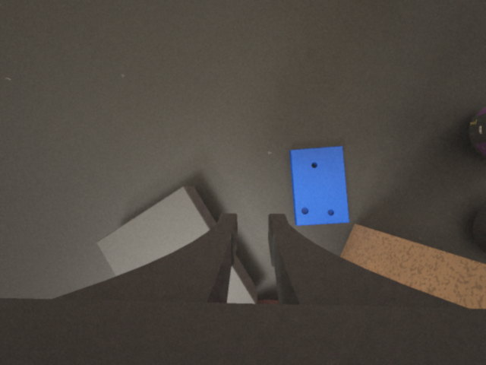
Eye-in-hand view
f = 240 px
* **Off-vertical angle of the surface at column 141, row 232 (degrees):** 90
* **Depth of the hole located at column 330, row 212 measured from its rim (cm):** 0.5
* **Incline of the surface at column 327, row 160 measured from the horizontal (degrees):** 0
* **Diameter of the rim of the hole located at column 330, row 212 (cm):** 0.6
